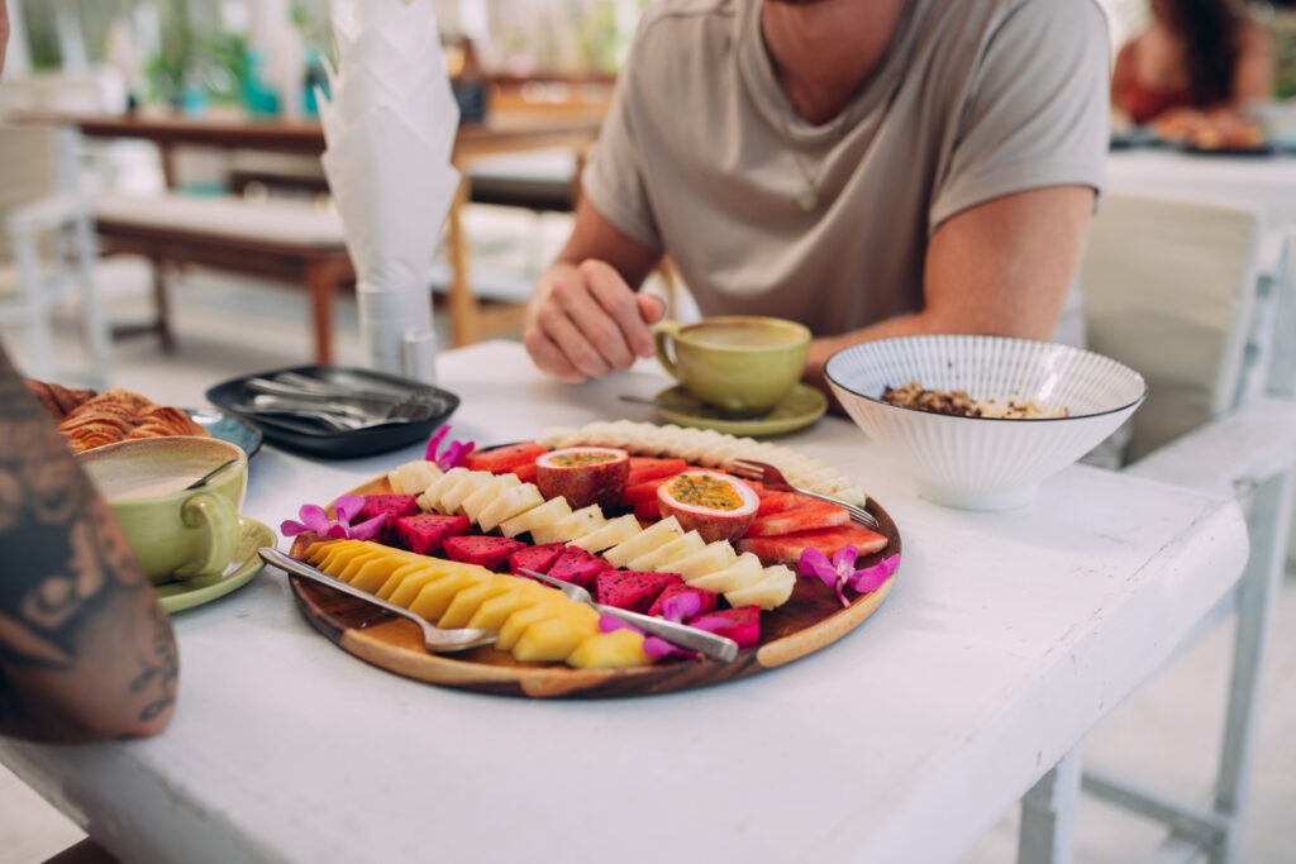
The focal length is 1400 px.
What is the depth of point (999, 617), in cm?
78.3
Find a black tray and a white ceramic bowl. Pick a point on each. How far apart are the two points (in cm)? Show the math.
Black tray: at (338, 439), depth ≈ 99.1 cm
White ceramic bowl: at (984, 442), depth ≈ 87.3 cm
Gap in the image plane ≈ 43.0 cm
Depth gap = 99.1 − 87.3 = 11.8 cm
Total distance = √(gap in the image plane² + depth gap²) = √(43.0² + 11.8²) = 44.6 cm
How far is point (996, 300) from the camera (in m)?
1.168
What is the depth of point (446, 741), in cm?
68.0
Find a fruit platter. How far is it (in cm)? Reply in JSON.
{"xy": [599, 545], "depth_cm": 81.9}
